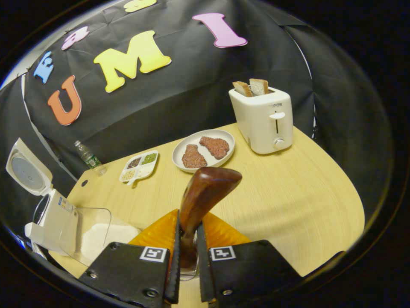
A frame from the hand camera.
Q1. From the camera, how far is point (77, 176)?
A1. 67.3 cm

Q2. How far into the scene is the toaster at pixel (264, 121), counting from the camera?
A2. 28.0 cm

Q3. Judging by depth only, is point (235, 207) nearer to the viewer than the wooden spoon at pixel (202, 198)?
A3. no

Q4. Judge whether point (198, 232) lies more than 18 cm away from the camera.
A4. no

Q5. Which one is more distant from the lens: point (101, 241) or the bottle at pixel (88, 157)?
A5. the bottle at pixel (88, 157)

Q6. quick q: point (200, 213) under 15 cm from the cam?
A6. yes

